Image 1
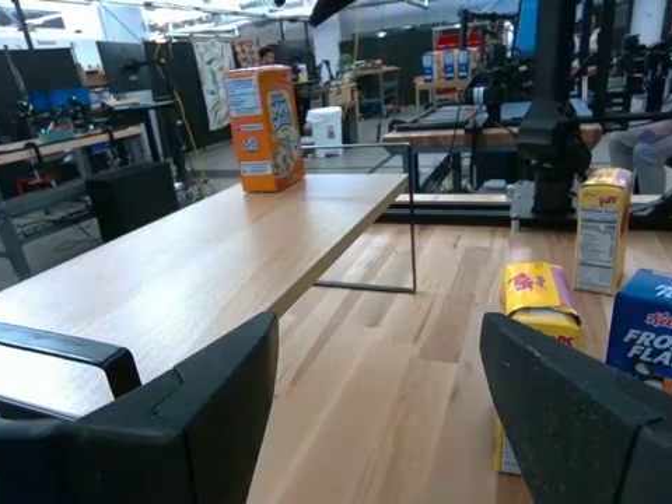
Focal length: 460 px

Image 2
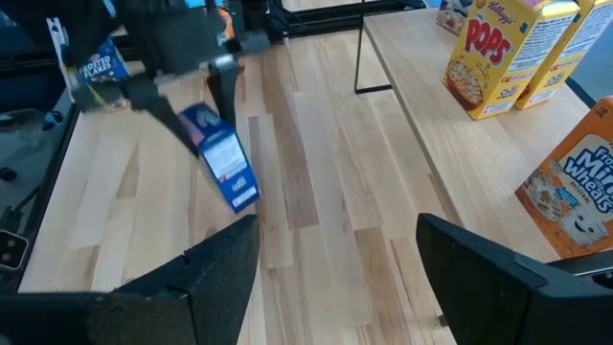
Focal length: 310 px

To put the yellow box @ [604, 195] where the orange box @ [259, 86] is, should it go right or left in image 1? left
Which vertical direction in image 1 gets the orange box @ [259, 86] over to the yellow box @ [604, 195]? down
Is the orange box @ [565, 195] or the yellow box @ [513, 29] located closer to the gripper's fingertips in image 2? orange box
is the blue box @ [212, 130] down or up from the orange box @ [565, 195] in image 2 up
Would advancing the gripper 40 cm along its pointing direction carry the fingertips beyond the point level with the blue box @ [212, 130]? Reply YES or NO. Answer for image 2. YES.
